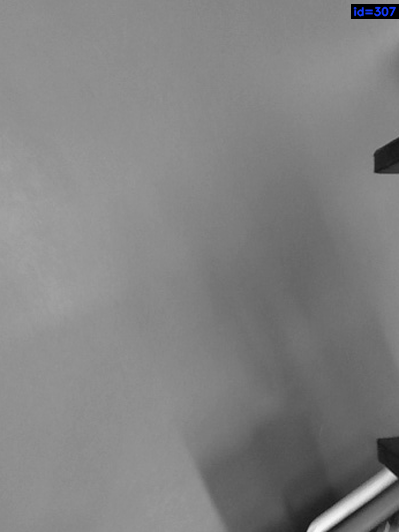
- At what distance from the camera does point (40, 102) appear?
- The distance between the lens and point (40, 102) is 557 millimeters.
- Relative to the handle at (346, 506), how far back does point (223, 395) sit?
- The range offset of point (223, 395) beyond the handle at (346, 506) is 113 millimeters.
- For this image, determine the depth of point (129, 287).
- The camera is separated from point (129, 287) by 588 millimeters.
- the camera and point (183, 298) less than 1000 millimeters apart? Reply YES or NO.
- YES.
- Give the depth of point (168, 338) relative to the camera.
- The range from the camera to point (168, 338) is 603 millimeters.
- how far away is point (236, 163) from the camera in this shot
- The distance from the camera to point (236, 163) is 628 millimeters.
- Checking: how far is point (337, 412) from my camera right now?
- Relative to the camera, point (337, 412) sits at a depth of 678 millimeters.
